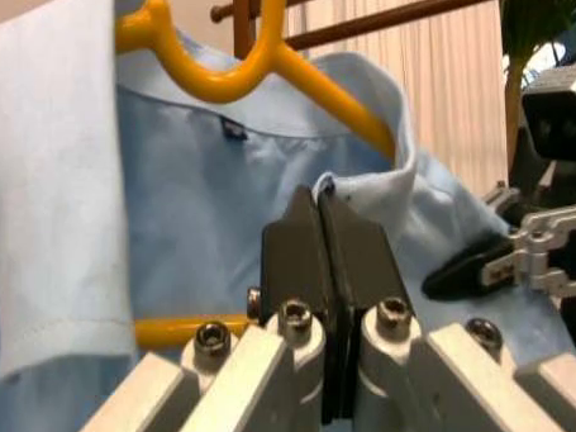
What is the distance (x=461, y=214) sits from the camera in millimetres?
269

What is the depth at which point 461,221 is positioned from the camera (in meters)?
0.27

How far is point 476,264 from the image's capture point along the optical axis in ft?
0.88

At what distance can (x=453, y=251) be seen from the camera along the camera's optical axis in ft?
0.89

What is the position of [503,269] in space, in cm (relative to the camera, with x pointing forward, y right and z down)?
(27.1, 14.0, 2.6)

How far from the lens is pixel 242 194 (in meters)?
0.22

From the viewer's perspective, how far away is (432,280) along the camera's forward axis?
26.4 centimetres

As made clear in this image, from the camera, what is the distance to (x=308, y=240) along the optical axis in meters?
0.12

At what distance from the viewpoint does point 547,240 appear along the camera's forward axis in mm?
264

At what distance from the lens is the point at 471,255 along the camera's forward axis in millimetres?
268
